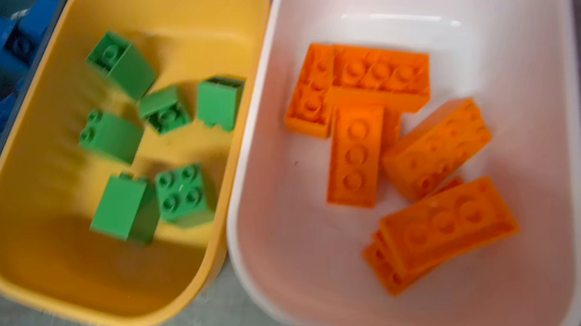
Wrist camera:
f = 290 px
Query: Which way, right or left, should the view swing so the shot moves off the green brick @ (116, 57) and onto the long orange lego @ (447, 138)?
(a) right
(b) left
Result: a
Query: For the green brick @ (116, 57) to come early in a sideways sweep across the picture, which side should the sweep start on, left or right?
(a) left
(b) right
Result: a
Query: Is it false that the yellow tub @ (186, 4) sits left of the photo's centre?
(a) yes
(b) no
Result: b
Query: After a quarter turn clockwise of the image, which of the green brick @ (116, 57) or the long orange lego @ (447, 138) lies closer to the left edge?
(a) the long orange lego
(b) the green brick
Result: a
